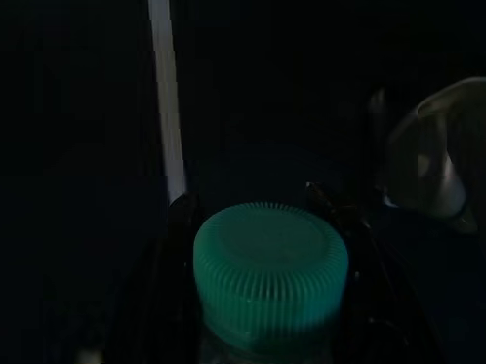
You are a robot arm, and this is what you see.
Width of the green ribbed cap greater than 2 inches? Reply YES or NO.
NO
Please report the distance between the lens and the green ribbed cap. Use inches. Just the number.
2.6
